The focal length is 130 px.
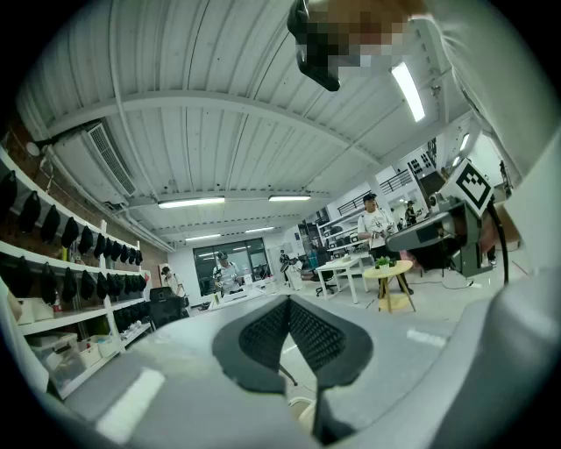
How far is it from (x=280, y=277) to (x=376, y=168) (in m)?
5.230

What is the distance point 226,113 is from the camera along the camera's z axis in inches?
47.37

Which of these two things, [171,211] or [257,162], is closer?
[257,162]

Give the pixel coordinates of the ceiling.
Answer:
[219, 105]

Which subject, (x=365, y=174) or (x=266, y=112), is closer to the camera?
(x=266, y=112)

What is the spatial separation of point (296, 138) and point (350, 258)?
235.5 cm

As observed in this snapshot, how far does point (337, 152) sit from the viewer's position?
2391mm

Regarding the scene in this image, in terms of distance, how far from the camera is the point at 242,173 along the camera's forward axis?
2373mm

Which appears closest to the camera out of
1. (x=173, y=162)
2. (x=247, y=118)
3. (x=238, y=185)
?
(x=247, y=118)

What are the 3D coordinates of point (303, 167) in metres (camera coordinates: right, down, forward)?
(0.443, -1.289, 2.709)

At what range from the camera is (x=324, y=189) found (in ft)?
13.137

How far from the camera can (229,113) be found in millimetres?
1214

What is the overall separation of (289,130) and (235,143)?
819 mm

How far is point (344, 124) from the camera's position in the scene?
1694mm

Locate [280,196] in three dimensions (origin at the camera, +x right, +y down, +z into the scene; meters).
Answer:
(-0.053, -0.690, 2.952)

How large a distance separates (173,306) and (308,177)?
3609mm

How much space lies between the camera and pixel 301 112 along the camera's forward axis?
1.430 m

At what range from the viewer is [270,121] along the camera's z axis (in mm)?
1484
